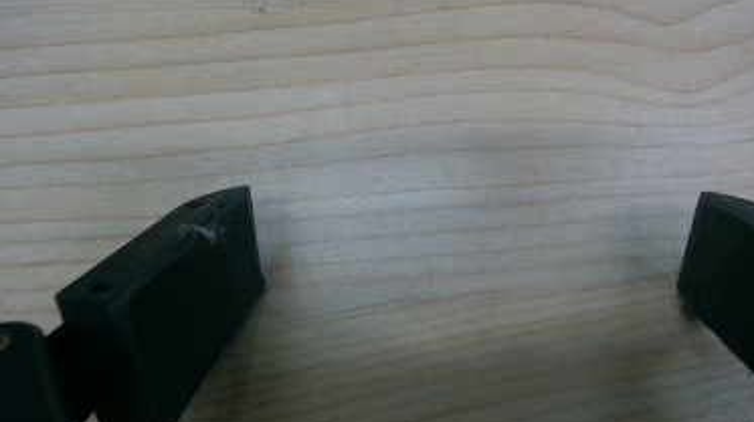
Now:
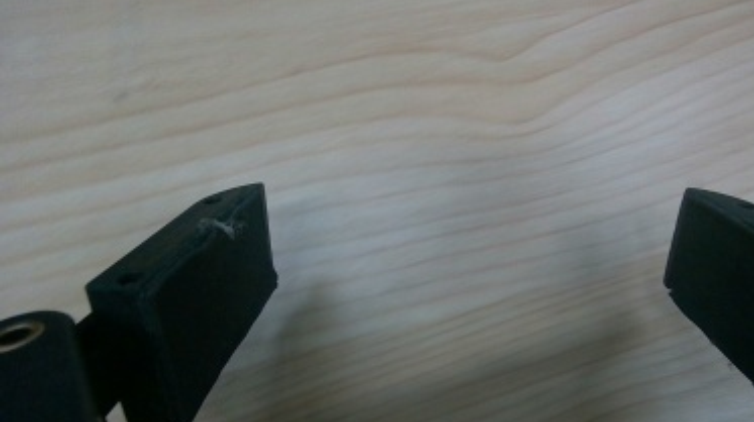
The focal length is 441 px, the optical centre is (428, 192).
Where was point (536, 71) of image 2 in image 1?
[701, 42]
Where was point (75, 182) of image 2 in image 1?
[210, 89]
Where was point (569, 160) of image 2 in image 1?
[736, 140]
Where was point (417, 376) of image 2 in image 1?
[566, 341]
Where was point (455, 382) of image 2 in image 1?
[608, 354]
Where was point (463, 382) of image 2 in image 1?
[617, 355]
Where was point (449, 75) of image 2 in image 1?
[605, 34]
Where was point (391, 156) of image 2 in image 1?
[541, 108]
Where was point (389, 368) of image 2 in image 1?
[536, 327]
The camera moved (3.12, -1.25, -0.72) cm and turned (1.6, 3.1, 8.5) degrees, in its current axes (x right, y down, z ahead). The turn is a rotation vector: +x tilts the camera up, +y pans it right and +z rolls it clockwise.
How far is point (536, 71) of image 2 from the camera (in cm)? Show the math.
In image 1: (701, 42)
Lens distortion: small
Without the rotation = (701, 42) rotated by (-1.6, -3.1, -8.5) degrees = (644, 24)
Disparity in x = 644 - 536 = 108 px
Pixels from centre = 644 - 428 = 216 px
Depth = (focal length * move right - pixels from centre * move ahead) / disparity = (441 * 3.12 - 216 * (-0.72)) / 108 = (1375.92 - (-155.52)) / 108 = 1531.44 / 108 = 14.2 cm
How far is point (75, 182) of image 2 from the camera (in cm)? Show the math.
In image 1: (210, 89)
Lens distortion: small
Without the rotation = (210, 89) rotated by (-1.6, -3.1, -8.5) degrees = (168, 135)
Disparity in x = 168 - 75 = 93 px
Pixels from centre = 168 - 428 = -260 px
Depth = (focal length * move right - pixels from centre * move ahead) / disparity = (441 * 3.12 - (-260) * (-0.72)) / 93 = (1375.92 - 187.2) / 93 = 1188.72 / 93 = 12.8 cm
